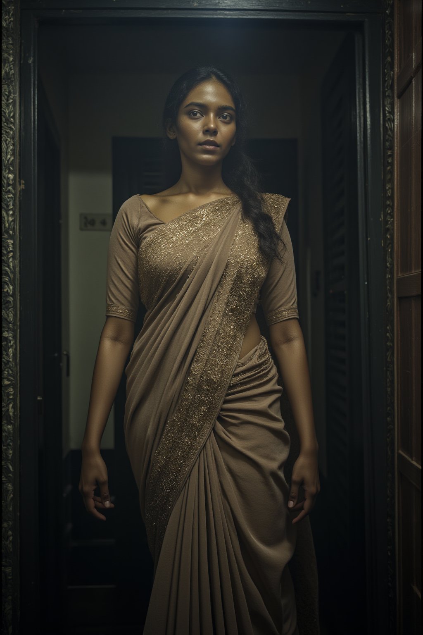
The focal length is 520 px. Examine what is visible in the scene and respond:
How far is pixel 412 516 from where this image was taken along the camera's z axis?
1.30 m

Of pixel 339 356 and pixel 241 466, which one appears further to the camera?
pixel 339 356

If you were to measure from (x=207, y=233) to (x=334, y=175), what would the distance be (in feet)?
1.54

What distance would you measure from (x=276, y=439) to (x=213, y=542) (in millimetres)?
290

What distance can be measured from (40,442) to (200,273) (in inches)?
25.1

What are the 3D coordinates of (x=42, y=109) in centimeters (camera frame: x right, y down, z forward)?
(-47, -57, 143)

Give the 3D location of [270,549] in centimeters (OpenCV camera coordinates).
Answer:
(15, 58, 129)

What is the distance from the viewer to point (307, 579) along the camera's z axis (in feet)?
4.66

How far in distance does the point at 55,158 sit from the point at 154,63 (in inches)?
15.5

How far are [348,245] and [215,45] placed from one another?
0.67 metres

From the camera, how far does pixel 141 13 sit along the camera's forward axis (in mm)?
1381

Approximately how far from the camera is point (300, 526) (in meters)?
1.41

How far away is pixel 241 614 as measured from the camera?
1.24m

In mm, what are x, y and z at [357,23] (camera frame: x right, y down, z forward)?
(394, -791, 1405)

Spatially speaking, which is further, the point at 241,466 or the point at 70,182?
the point at 70,182

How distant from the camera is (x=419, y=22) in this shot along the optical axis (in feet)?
4.03

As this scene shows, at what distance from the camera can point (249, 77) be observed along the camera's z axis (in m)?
1.49

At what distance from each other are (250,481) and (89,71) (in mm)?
1228

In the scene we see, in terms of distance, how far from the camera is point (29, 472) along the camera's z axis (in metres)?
1.37

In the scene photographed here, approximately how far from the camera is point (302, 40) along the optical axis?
1495 millimetres
